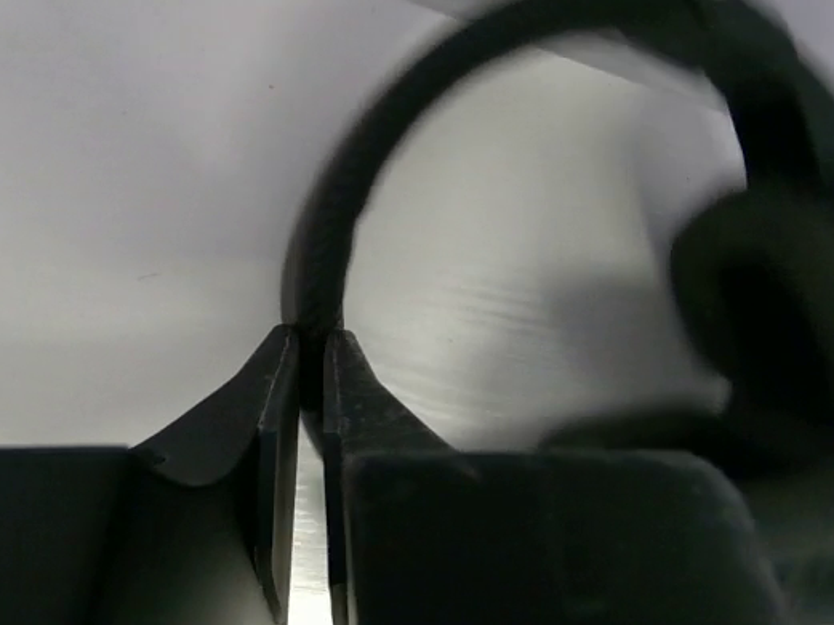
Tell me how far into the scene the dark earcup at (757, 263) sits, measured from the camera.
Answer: 15.5cm or so.
